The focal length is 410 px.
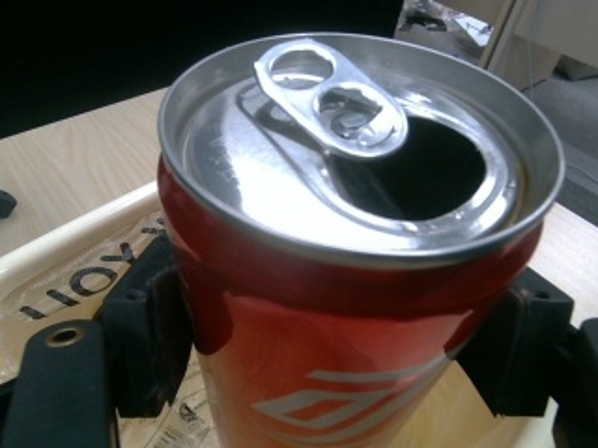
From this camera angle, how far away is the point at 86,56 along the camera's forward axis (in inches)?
28.71

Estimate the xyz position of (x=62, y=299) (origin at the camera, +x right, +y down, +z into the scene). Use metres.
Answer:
(-0.089, 0.029, 0.148)

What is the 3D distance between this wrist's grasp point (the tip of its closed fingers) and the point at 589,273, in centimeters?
33.3

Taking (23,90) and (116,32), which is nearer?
(23,90)

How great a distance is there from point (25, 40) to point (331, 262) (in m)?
0.81

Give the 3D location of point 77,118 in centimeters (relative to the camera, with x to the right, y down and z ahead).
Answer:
(-25.1, -11.9, 44.3)

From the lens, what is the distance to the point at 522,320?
7.2cm

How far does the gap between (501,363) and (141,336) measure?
65 mm

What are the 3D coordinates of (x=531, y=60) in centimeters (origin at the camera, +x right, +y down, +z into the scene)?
(93.5, -66.0, 168.1)

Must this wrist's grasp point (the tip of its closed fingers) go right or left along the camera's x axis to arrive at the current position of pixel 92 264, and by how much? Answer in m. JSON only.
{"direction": "left", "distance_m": 0.083}

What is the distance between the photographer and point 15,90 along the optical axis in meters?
0.68

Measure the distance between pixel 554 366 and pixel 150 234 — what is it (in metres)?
0.14

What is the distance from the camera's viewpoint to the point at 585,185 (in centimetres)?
143.2

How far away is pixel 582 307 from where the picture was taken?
0.32 metres

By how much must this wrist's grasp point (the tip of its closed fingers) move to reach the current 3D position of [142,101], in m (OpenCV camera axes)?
(-0.188, -0.154, 0.359)

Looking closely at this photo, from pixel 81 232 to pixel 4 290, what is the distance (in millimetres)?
32

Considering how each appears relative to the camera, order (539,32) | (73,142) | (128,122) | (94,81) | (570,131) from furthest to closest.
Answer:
(570,131), (539,32), (94,81), (128,122), (73,142)

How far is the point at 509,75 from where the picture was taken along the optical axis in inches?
64.56

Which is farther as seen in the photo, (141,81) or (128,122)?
(141,81)

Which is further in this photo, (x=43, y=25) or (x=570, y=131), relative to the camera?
(x=570, y=131)

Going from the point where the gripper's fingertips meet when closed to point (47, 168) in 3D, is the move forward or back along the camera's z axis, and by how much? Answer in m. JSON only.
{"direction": "forward", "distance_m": 0.272}

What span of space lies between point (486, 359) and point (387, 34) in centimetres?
138.7

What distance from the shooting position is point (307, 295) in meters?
0.06

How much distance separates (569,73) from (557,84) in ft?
0.36

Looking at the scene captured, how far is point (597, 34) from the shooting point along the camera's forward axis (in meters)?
1.27

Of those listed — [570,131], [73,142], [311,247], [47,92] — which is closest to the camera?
[311,247]

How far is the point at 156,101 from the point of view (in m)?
0.47
